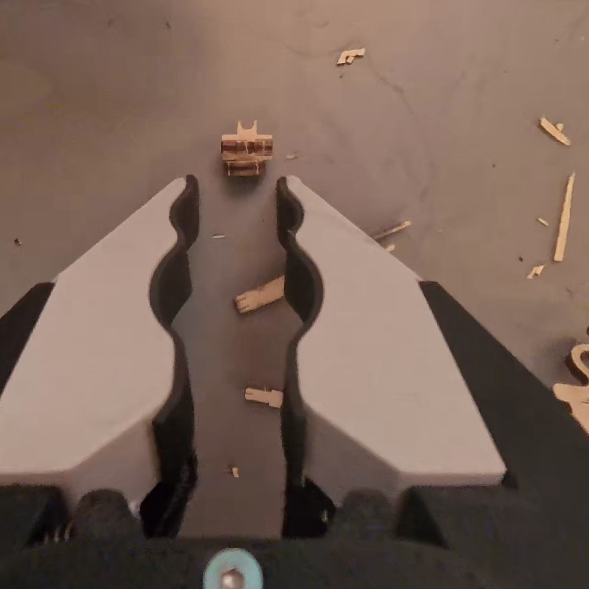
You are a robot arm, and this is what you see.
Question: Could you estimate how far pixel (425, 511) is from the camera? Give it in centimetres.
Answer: 6.6 cm

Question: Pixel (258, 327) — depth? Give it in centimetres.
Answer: 15.8 cm

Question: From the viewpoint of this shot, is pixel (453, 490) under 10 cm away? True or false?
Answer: true

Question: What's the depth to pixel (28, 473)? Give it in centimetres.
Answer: 6.3 cm

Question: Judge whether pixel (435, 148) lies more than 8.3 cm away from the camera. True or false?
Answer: true

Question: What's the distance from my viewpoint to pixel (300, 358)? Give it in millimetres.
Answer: 81 mm

